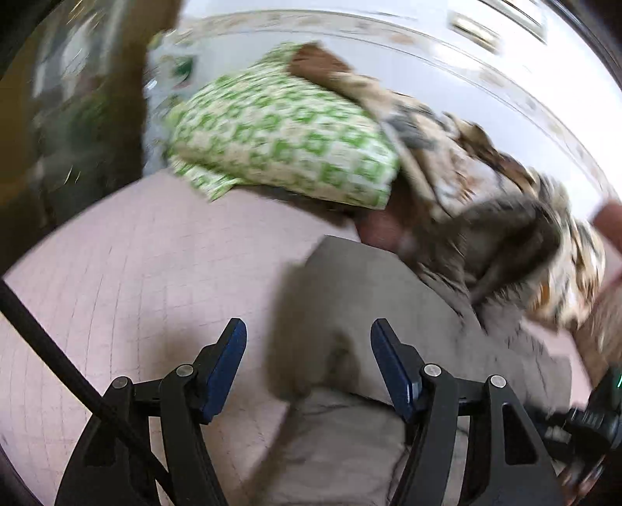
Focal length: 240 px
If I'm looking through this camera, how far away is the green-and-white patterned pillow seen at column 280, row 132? I'd say 0.368 m.
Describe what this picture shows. A gripper with blue-tipped jaws reaches over a bed with a pink quilted cover, where a grey-brown padded fabric item lies near a green-and-white pillow and a brown and cream patterned blanket.
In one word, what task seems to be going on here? Folding
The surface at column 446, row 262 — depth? Roughly 0.335 m.
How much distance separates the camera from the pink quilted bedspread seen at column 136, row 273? The pink quilted bedspread seen at column 136, row 273 sits about 0.266 m away.
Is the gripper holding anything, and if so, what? The gripper's jaws are open and it does not appear to be holding anything.
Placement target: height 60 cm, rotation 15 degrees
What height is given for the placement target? 60 cm
